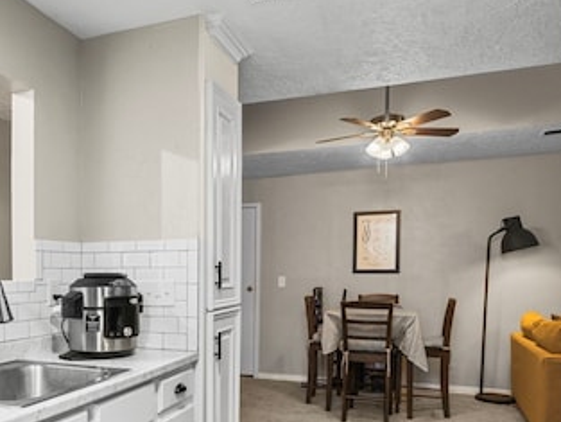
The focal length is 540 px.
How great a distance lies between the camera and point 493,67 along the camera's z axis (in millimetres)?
3545

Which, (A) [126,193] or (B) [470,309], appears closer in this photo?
(A) [126,193]

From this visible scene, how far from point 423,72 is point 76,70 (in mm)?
2057

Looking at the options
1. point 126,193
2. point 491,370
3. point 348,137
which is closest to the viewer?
point 126,193

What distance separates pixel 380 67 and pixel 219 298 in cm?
170

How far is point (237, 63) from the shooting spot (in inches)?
120

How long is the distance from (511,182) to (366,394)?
249 cm

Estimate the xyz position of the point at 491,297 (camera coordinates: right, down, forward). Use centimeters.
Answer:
(202, 88, 579)

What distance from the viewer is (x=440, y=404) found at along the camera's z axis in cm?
518

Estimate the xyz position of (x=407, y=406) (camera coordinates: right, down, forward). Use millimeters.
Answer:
(1022, 1623, 4603)

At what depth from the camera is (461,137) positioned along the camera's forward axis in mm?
4987

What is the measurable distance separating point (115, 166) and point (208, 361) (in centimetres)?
104

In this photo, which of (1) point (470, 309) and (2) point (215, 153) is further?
(1) point (470, 309)

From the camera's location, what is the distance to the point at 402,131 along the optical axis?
14.6 feet

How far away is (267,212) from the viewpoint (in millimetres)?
6284

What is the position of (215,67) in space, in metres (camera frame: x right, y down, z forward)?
(-0.33, -0.69, 2.72)

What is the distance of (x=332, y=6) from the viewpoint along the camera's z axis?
8.65 ft

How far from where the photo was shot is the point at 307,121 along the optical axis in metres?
5.07

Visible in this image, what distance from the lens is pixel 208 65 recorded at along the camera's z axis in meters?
2.61

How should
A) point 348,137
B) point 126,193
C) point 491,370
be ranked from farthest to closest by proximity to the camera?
point 491,370
point 348,137
point 126,193

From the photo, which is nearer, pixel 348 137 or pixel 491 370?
pixel 348 137

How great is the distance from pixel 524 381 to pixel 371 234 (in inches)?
78.6

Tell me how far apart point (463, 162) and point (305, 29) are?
355 cm
